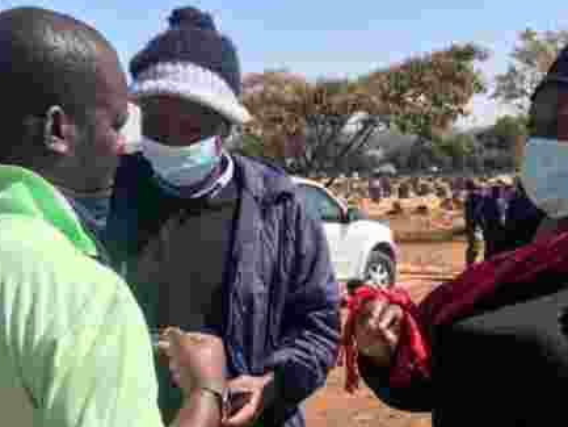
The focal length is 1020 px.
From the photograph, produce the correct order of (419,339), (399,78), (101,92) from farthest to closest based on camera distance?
1. (399,78)
2. (419,339)
3. (101,92)

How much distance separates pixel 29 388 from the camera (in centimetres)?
128

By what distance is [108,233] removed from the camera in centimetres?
263

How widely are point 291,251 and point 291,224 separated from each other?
74 millimetres

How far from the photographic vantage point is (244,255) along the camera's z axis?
2533 mm

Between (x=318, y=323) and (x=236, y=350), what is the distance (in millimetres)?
236

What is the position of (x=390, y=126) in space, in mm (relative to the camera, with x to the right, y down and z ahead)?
(3424, -2765, 33760)

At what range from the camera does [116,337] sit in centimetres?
129

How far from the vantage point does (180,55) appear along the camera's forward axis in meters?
2.56

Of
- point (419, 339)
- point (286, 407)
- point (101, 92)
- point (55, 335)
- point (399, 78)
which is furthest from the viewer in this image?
point (399, 78)

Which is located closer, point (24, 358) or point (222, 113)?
point (24, 358)

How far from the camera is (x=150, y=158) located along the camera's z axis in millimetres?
2620

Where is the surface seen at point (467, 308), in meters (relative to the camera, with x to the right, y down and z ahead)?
(0.37, 0.19, 2.07)

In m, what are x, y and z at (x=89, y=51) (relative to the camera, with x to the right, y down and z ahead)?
(-0.28, -0.23, 1.47)

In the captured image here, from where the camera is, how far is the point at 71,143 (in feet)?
4.81

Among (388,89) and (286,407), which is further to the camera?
(388,89)

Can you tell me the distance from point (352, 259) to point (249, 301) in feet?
35.8

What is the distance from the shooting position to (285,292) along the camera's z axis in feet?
8.55

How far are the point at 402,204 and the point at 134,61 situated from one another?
122 ft

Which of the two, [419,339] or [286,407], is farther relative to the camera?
[286,407]

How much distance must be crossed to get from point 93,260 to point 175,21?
55.4 inches

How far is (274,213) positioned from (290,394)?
47 cm

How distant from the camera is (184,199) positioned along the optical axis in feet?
8.65
